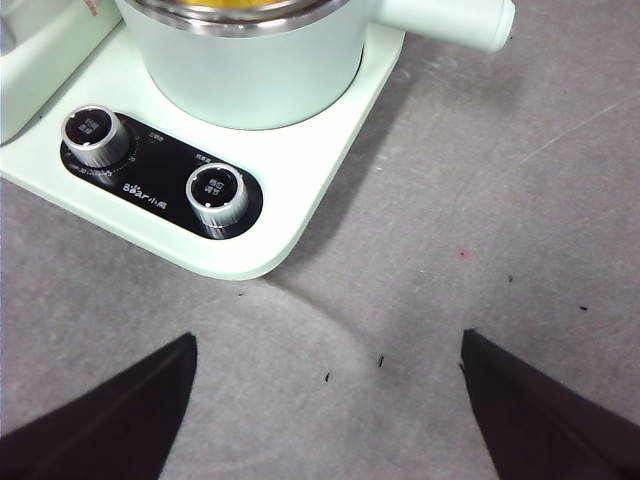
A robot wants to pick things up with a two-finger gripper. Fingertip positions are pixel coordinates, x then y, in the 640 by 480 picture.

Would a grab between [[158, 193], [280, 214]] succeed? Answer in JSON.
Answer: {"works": true}

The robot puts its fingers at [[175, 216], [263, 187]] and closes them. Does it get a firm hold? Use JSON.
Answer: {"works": true}

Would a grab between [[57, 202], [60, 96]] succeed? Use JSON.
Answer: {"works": false, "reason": "slips"}

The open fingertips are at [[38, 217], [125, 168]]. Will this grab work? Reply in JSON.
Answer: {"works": false, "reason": "slips"}

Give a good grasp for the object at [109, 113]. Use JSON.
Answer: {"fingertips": [[59, 166], [140, 121]]}

